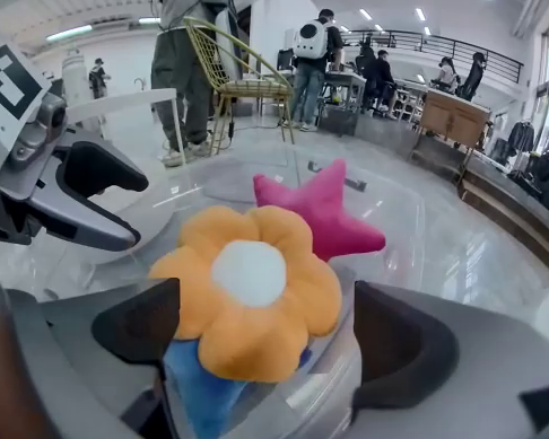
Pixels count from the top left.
By how much does the camera's distance to the star pillow at 323,207 exceed its distance to the flower pillow at 250,286?
=> 0.11 m
Find the depth of the point at 336,155.
=> 1.40 m
Which object has the greater depth, the point at 355,121 or the point at 127,243?
=> the point at 355,121
What depth would a depth sensor at the camera report for the point at 349,81?
=> 1.55 m
Of the point at 363,164 and the point at 340,121, is the latter farther from the camera? Write 1 for yes and 0 for no.
=> 1
Please estimate how far the star pillow at 323,207 lies from the flower pillow at 250,286.
=> 0.22 m
If I drew a straight line from the point at 127,243 to the point at 355,121, how long would it be?
=> 2.68 m
